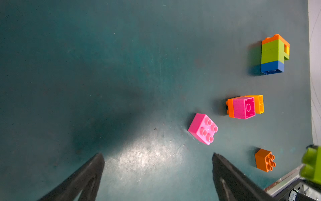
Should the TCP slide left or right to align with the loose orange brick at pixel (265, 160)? right
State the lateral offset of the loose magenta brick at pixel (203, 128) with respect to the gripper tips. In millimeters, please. 63 to the right
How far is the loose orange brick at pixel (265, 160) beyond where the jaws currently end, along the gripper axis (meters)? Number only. 0.092
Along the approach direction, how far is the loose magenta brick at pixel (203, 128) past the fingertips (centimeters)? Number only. 6.1
